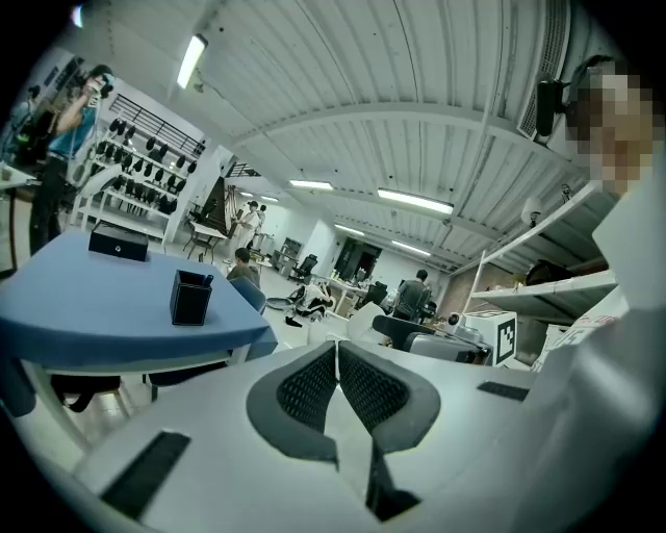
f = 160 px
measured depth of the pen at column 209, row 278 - 0.3 meters
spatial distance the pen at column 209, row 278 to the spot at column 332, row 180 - 3.8 meters
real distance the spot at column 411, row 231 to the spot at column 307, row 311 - 3.5 meters
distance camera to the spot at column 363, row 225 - 4.8 meters
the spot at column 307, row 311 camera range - 2.7 meters
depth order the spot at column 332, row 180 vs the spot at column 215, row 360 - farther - The spot at column 332, row 180
